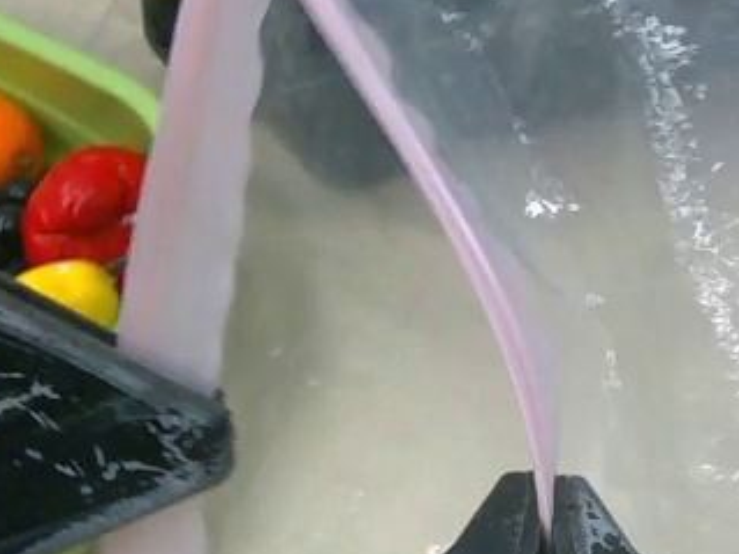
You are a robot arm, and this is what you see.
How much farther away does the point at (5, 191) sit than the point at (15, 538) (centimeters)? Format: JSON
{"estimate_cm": 27.6}
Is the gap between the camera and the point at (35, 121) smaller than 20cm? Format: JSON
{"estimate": false}
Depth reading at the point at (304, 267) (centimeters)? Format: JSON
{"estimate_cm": 42.4}
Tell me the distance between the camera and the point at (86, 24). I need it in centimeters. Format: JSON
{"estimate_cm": 51.3}
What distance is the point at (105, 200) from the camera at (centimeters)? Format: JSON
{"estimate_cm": 37.8}
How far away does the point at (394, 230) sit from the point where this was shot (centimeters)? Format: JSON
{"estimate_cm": 41.9}
